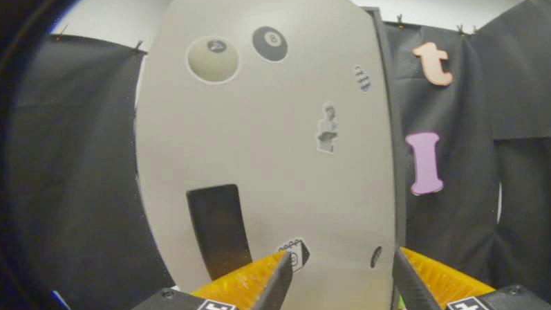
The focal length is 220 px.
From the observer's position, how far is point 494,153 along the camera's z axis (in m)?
0.68

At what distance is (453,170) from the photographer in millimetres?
763

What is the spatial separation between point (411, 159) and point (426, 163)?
78 millimetres

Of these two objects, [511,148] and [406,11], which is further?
[406,11]

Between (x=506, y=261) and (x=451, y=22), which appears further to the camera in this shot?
(x=451, y=22)

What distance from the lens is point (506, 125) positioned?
1.884ft

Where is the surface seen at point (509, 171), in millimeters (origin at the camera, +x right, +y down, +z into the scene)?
(1067, 72, 592)

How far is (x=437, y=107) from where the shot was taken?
2.535 ft

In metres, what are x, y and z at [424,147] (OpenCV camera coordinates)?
(0.628, -0.047, 0.800)

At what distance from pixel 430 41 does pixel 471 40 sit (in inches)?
11.61

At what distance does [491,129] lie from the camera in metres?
0.68

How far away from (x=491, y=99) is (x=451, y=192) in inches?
23.15

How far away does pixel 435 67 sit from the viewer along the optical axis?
76.3 centimetres

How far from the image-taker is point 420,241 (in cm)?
81.2

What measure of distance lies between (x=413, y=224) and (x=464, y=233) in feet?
1.05

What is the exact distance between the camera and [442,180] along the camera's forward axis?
0.78 meters
